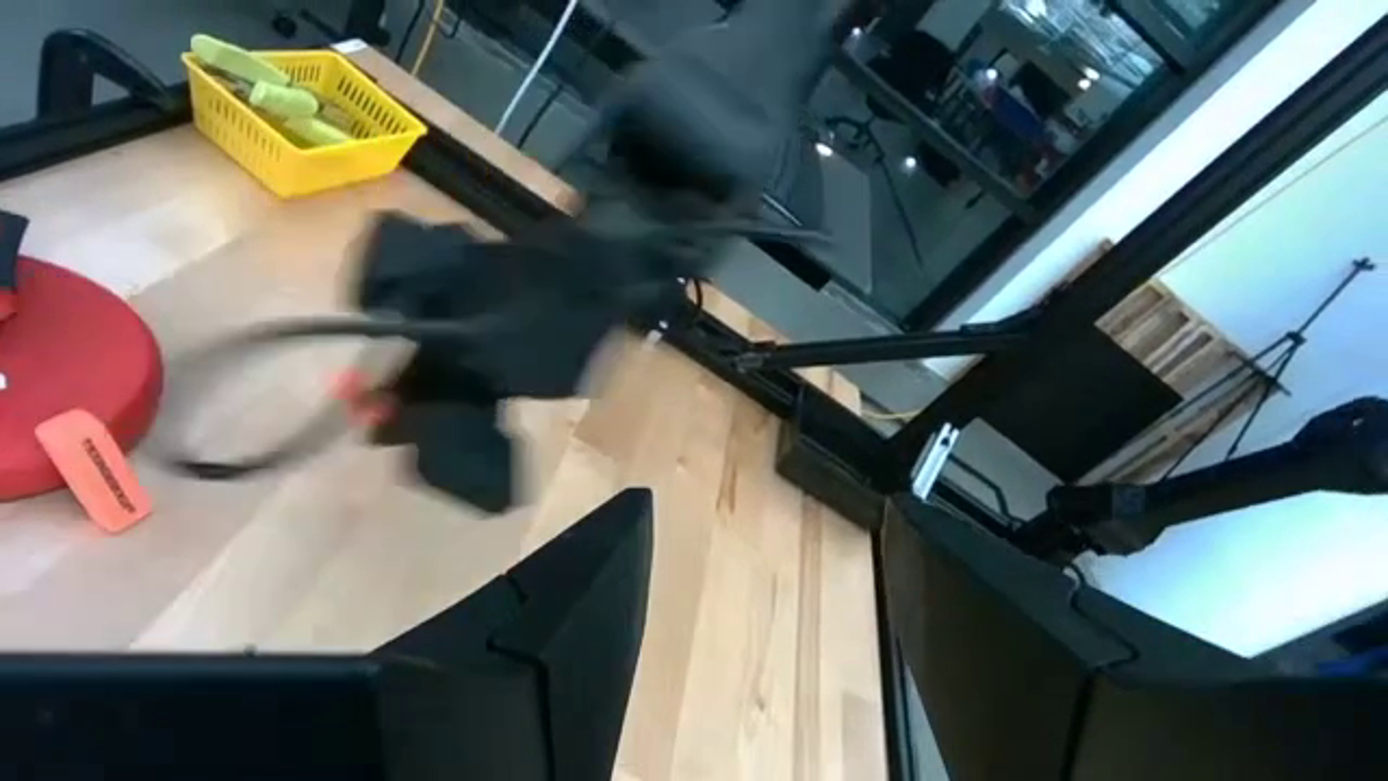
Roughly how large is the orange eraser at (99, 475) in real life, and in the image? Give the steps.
Real size ≈ 6.0 cm
Endpoints: (60, 416), (132, 524)
Size in the image = √((132 - 60)² + (524 - 416)²) = 130 px
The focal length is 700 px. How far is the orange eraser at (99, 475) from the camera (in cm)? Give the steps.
Depth = focal length × real size / size in the image = 700 × 6.0 / 130 = 32.3 cm
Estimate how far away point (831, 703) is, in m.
0.55
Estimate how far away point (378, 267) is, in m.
0.30
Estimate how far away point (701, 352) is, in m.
0.76
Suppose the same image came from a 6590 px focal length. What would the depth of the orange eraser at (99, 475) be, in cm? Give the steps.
Depth = focal length × real size / size in the image = 6590 × 6.0 / 130 = 304.2 cm
